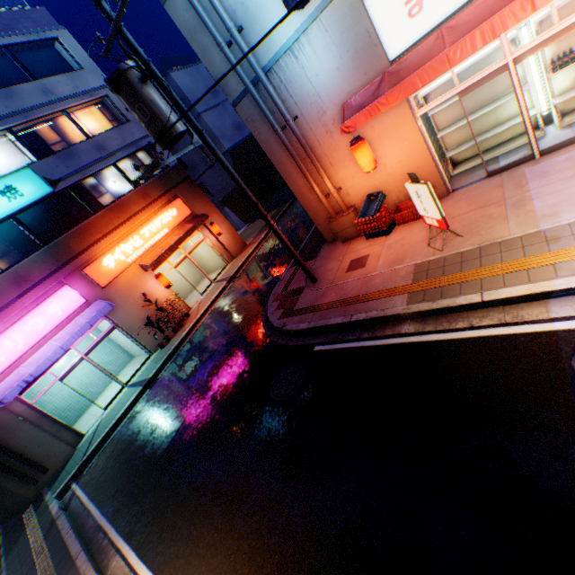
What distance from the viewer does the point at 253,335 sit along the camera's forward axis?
32.9 feet

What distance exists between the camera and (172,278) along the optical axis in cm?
1967

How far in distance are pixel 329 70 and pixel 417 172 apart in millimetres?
3640

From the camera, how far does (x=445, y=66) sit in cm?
588

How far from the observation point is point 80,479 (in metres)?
10.0

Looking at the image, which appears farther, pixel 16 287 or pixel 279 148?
pixel 16 287

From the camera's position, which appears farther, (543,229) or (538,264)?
(543,229)

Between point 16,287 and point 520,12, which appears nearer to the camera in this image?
point 520,12

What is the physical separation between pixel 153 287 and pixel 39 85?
10677mm

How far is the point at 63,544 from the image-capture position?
7426 mm

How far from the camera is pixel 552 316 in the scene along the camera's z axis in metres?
4.37

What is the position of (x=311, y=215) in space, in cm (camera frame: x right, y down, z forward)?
(90, -273, 1084)

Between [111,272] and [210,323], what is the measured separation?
18.3 feet

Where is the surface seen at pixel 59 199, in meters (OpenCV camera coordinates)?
(-10.88, -4.18, 13.73)

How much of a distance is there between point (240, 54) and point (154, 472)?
38.5 feet

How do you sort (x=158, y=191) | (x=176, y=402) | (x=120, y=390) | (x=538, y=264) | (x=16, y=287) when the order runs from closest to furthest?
(x=538, y=264) → (x=176, y=402) → (x=16, y=287) → (x=120, y=390) → (x=158, y=191)

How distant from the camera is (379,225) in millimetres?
8820

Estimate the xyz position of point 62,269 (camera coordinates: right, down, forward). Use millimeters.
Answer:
(-9926, -812, 12680)

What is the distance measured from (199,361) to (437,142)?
36.9 feet

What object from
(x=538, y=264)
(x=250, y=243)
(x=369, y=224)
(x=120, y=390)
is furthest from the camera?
(x=250, y=243)

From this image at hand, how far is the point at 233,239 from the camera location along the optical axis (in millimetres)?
19859

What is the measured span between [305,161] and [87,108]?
14.0m

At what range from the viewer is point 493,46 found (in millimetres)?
7070
